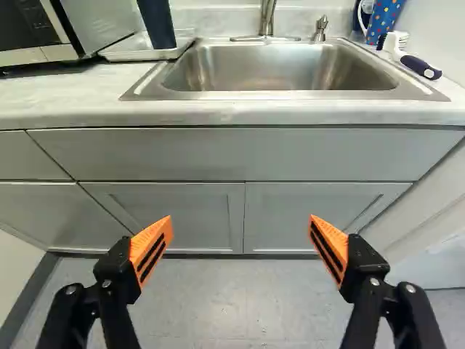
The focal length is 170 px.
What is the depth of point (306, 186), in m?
0.46
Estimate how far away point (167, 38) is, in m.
0.50
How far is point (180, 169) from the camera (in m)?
0.41
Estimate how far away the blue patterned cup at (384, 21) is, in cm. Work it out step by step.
Physical size ≈ 7.5 cm
Edges: (371, 15), (393, 25)
Apparent size = √((393 - 371)² + (25 - 15)²) = 24 px
Depth = focal length · physical size / apparent size = 170 · 7.5 / 24 = 53.1 cm
